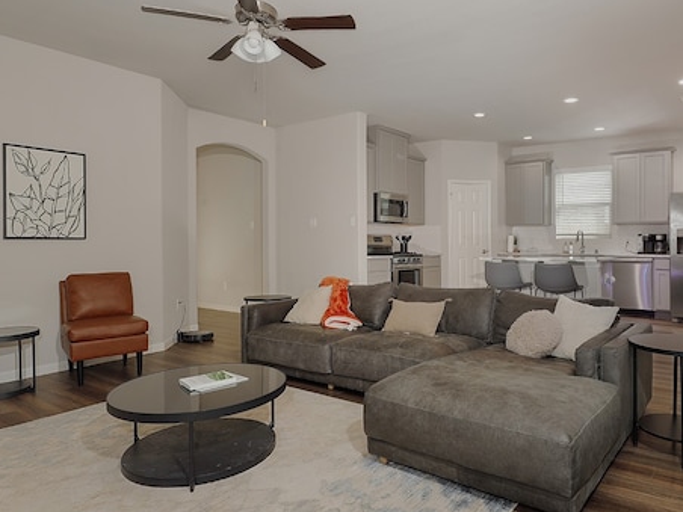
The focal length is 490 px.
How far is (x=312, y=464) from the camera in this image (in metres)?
2.50

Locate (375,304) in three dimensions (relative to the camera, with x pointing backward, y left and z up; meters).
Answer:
(-4.28, -0.29, -0.42)

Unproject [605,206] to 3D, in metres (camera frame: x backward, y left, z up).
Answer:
(-8.24, -4.24, 0.80)

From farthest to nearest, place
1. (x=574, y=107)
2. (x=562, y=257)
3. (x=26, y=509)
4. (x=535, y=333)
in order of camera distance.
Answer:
(x=562, y=257) → (x=574, y=107) → (x=535, y=333) → (x=26, y=509)

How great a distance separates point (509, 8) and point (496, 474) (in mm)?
3140

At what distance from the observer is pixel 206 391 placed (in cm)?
249

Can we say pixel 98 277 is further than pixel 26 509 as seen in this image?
Yes

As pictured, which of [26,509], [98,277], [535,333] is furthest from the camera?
[98,277]

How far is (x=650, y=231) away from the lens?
796 cm

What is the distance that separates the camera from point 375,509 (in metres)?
2.10

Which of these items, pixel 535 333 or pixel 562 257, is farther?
pixel 562 257

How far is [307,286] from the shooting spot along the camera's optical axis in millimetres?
6890

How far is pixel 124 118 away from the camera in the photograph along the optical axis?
4812 millimetres

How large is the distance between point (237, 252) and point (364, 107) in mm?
3372

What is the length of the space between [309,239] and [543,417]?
5.05 m

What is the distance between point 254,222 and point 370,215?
205 centimetres

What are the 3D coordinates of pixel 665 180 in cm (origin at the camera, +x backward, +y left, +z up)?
(-758, -477, 112)

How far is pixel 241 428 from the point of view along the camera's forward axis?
2852mm

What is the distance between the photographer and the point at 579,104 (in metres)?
6.21

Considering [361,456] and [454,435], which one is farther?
[361,456]

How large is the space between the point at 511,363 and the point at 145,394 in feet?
6.77

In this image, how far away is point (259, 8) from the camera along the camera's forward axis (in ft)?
9.12

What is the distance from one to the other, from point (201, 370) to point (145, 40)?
9.26 ft
